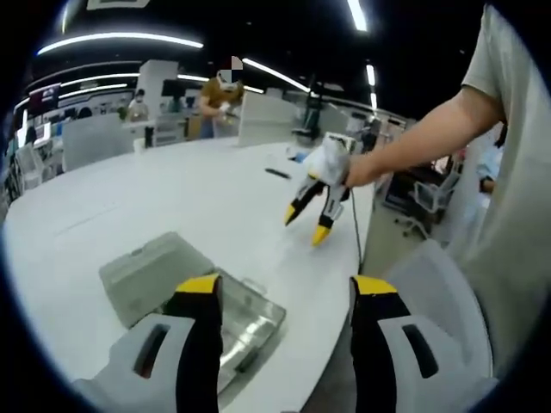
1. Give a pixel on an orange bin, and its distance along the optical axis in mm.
This photo doesn't show any orange bin.
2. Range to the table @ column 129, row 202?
375 millimeters
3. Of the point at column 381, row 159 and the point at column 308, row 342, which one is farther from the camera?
The point at column 381, row 159
